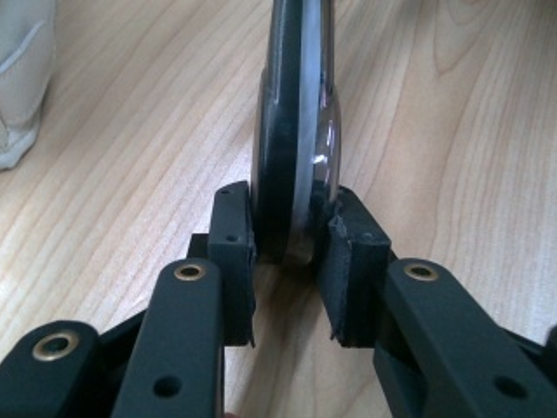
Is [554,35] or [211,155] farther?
[554,35]

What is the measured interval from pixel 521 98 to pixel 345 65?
0.205 ft

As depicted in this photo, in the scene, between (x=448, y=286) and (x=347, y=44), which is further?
(x=347, y=44)

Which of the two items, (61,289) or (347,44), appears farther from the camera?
(347,44)

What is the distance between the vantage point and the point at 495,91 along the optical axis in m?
0.14

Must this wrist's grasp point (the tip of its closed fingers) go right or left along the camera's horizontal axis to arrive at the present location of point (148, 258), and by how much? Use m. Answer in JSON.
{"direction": "left", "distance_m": 0.039}

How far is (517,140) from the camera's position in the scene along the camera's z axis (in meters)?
0.13

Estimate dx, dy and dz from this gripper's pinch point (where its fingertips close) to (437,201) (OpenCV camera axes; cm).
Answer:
(4.9, -1.0, 0.6)

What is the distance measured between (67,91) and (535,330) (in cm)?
18.1

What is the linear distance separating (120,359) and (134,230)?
5.9 centimetres

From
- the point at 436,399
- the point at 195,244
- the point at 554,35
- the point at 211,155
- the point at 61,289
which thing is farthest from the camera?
the point at 554,35

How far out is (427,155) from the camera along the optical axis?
0.13 meters

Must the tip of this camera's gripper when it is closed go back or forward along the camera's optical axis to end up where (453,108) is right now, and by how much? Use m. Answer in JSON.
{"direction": "forward", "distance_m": 0.025}

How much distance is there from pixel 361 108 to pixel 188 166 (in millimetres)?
66

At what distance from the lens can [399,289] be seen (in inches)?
2.67

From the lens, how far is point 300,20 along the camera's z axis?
7.6cm

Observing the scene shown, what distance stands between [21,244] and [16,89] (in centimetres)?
5.2

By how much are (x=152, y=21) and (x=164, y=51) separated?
0.02 metres

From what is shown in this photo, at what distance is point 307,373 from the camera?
96 mm

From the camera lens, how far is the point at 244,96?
0.478 ft

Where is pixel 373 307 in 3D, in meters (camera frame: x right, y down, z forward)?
(0.019, 0.020, 0.078)

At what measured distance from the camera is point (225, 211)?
0.284ft

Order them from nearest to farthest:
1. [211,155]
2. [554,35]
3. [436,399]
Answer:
[436,399] < [211,155] < [554,35]

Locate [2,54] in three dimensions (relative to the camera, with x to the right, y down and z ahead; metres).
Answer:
(-0.088, -0.049, 0.112)

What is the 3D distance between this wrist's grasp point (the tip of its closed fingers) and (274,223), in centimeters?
3.1

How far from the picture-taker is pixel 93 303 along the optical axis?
0.347 feet

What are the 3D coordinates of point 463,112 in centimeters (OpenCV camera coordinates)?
(6.4, -3.4, 13.8)
